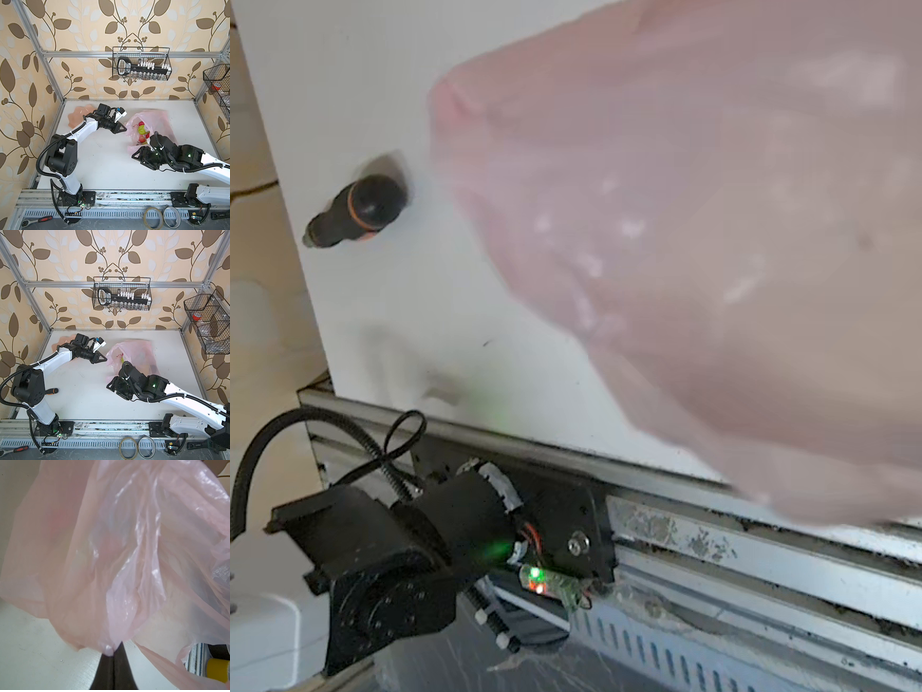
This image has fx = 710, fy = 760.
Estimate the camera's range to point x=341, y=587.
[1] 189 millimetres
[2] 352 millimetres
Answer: [2] 352 millimetres
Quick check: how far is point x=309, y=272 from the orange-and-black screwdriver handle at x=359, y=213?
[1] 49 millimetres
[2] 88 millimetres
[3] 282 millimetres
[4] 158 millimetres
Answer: [4] 158 millimetres
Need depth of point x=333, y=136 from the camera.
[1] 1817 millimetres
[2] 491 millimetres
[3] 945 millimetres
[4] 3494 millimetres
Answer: [2] 491 millimetres
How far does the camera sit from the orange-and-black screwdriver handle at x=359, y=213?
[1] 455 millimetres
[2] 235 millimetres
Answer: [1] 455 millimetres
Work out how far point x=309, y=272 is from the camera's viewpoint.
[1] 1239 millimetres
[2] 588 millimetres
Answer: [2] 588 millimetres
